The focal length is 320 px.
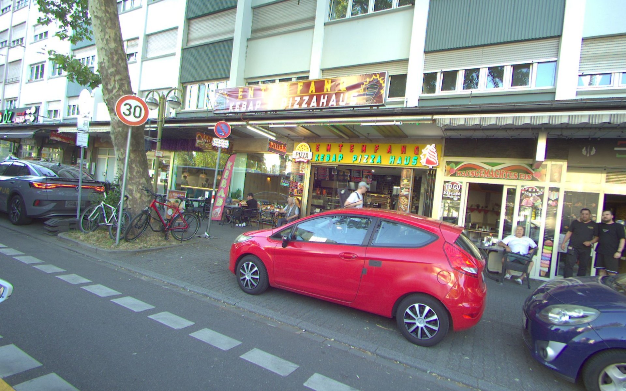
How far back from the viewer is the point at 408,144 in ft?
31.3

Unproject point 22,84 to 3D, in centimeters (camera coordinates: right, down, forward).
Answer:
(-2162, -855, 2378)

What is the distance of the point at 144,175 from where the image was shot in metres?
7.20

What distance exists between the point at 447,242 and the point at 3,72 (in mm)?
35821

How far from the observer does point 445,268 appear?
12.0 ft

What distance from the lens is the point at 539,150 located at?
269 inches

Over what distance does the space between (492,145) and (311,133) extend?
211 inches

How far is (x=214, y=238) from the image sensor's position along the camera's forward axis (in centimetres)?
872

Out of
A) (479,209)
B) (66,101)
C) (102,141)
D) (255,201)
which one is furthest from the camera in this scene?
(66,101)

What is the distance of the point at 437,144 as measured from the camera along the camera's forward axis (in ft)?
30.1

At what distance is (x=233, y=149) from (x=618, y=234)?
1185 centimetres

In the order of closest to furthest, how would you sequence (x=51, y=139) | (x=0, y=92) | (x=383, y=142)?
1. (x=383, y=142)
2. (x=51, y=139)
3. (x=0, y=92)

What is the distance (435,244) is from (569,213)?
6.72 meters

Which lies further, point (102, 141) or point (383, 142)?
point (102, 141)

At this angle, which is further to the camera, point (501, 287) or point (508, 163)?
point (508, 163)

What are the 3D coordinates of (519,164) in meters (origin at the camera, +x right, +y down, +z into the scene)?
(5.22, -0.99, 8.18)

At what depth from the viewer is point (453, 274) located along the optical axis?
3.62 m

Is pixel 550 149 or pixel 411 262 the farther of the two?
pixel 550 149

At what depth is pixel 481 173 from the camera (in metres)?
8.60

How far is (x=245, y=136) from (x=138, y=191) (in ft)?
19.8

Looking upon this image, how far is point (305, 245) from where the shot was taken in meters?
4.42

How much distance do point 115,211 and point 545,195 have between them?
10098 millimetres

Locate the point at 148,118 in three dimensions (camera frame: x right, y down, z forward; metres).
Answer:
(-3.41, -1.69, 6.60)
